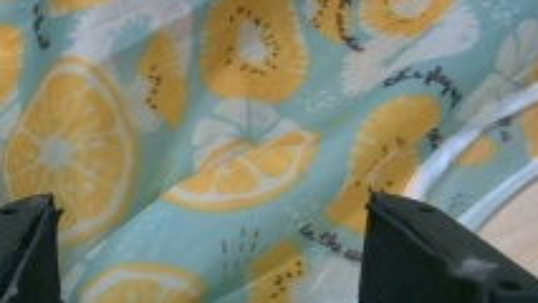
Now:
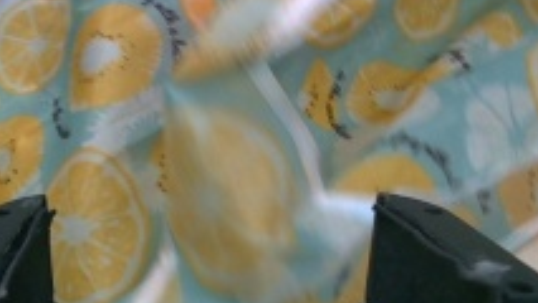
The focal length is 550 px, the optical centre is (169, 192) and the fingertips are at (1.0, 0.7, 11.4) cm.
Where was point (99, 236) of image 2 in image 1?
[81, 158]
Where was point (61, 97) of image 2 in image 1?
[41, 2]
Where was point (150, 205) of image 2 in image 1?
[138, 123]
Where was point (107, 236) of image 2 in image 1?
[90, 158]
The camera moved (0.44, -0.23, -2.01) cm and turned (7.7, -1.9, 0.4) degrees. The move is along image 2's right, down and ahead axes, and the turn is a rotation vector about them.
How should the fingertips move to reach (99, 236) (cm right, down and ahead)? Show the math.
Match in image 1: (81, 158)
Lens distortion: small
Corrected for the turn = (81, 158) rotated by (-7.7, 1.9, -0.4) degrees = (100, 233)
Disparity in y = 233 − 236 = -3 px, too small to triangulate
Depth ≈ 19.4 cm
Right of the camera = (x − centre x) × depth / focal length = (99 − 169) × 19.4 / 550 = -2.5 cm
Down from the camera = (y − centre y) × depth / focal length = (236 − 192) × 19.4 / 550 = 1.6 cm
Offset = (right, down, depth) − fingertips = (-2.5, 1.6, 19.4) − (1.0, 0.7, 11.4) = (-3.5, 0.9, 8.0) cm
Would closing now pinch that exact spot? no
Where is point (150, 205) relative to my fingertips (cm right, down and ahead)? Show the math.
Match in image 1: (138, 123)
Lens distortion: small
Corrected for the turn = (138, 123) rotated by (-7.7, 1.9, -0.4) degrees = (156, 197)
Disparity in y = 197 − 205 = -8 px, too small to triangulate
Depth ≈ 20.1 cm
Right of the camera = (x − centre x) × depth / focal length = (150 − 169) × 20.1 / 550 = -0.7 cm
Down from the camera = (y − centre y) × depth / focal length = (205 − 192) × 20.1 / 550 = 0.5 cm
Offset = (right, down, depth) − fingertips = (-0.7, 0.5, 20.1) − (1.0, 0.7, 11.4) = (-1.7, -0.2, 8.7) cm
Would closing now pinch that exact spot? no
